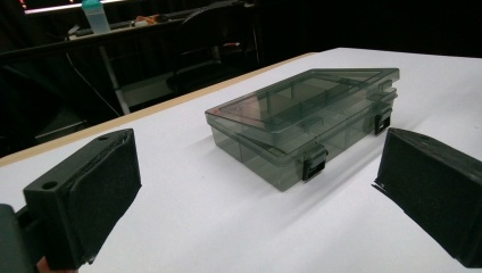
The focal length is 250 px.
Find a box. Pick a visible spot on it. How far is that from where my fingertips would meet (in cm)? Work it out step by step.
Where the fingertips would meet: pixel (262, 140), depth: about 11.2 cm
Box: pixel (283, 127), depth: about 20.5 cm
Ahead = object depth - fingertip depth = 20.5 - 11.2 = 9.3 cm
Right of the fingertips: about 2.5 cm
Down from the fingertips: about -0.9 cm
Total distance = sqrt(ahead^2 + right^2 + down^2) = sqrt(9.3^2 + 2.5^2 + (-0.9)^2) = 9.7 cm
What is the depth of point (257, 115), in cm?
29.9
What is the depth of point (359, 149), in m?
0.271
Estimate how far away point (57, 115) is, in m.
1.793
